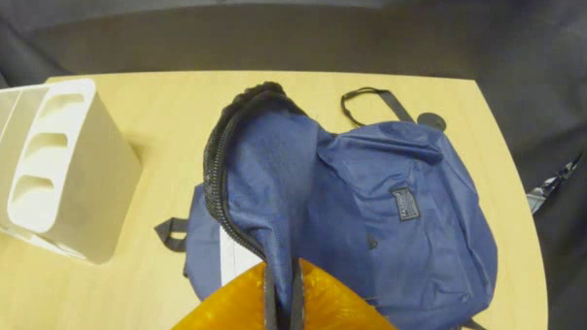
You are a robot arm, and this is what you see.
The distance between the lens and the wooden table located at column 54, row 298 is 34.7 centimetres.
From the lens, the schoolbag located at column 385, row 220 is about 38.8 centimetres away.
Looking at pixel column 77, row 121 and pixel column 495, row 160, the camera sits closer to pixel column 77, row 121.
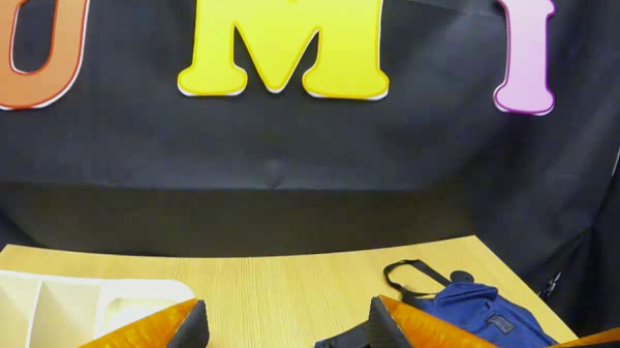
The distance between the lens and the white bookshelf located at column 49, row 310 is 24.8 centimetres.
From the lens, pixel column 435, row 282 is about 54.3 centimetres away.
Looking at pixel column 64, row 54 and pixel column 549, row 214, the camera sits closer to pixel column 64, row 54.
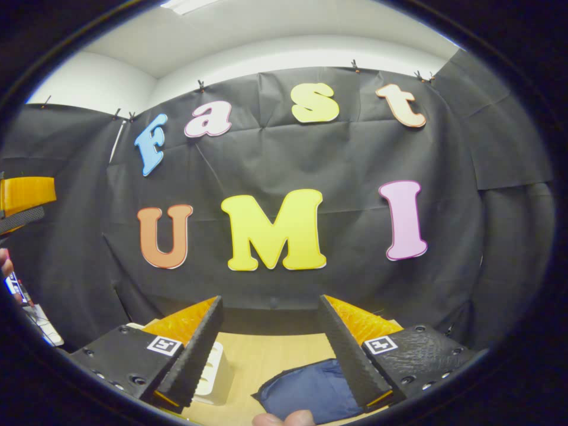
The distance between the lens and pixel column 332, row 168 is 71.2 centimetres.
From the lens, the white bookshelf rack located at column 215, row 373 is about 26.9 centimetres away.
